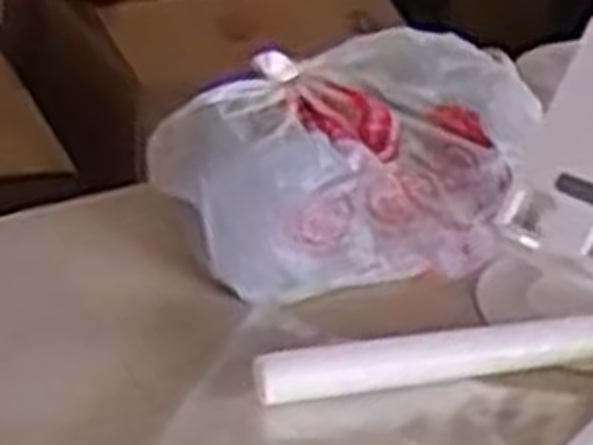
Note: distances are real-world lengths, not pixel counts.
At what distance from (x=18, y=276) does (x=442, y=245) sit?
0.201 meters

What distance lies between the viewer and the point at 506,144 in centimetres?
69.1

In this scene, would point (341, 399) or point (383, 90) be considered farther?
point (383, 90)

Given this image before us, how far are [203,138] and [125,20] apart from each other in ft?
3.638

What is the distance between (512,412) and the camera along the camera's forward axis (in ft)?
2.029

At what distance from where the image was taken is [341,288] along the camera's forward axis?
680 millimetres

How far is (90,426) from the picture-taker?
2.018ft

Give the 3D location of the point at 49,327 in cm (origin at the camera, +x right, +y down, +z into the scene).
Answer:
(-11.3, 4.8, 65.5)

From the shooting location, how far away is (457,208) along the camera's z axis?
686mm

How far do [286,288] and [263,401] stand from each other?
80 mm

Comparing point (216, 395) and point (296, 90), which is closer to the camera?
point (216, 395)

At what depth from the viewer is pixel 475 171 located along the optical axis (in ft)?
2.265

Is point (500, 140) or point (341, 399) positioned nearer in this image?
point (341, 399)

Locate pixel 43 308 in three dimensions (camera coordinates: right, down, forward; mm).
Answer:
(-118, 40, 666)

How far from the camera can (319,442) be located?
0.596 meters

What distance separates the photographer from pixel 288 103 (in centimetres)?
69.6

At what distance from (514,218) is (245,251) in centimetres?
12.5

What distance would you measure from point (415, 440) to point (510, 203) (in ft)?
0.430

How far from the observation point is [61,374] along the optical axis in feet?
2.045

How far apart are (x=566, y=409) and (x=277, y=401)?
0.127m

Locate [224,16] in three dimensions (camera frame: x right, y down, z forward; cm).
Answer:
(-8.9, -25.4, 179.8)
